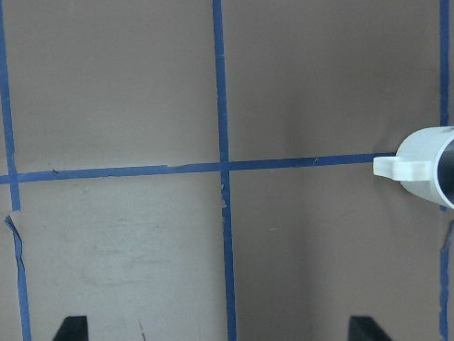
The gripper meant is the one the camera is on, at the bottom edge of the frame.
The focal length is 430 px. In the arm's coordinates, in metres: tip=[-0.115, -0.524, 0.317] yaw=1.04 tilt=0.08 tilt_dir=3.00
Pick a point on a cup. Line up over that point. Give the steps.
Cup: at (432, 165)
Where the gripper would land: (204, 213)
Gap right in the image: about 0.200 m
Gap up in the image: about 0.052 m
Image right, in the arm's axes = (cos(yaw), sin(yaw)) = (cos(1.04), sin(1.04)) = (0.506, 0.862)
Image up, in the arm's axes = (-sin(yaw), cos(yaw)) = (-0.862, 0.506)
Move = gap right * image right + gap up * image up = 0.200 * (0.506, 0.862) + 0.052 * (-0.862, 0.506) = (0.056, 0.199) m
Target = tip + move = (-0.115, -0.524) + (0.056, 0.199) = (-0.059, -0.325) m
Length of the move = sqrt(0.056^2 + 0.199^2) = 0.207 m
Lined up before the move (within 0.02 m)? 0.207 >= 0.02, so no
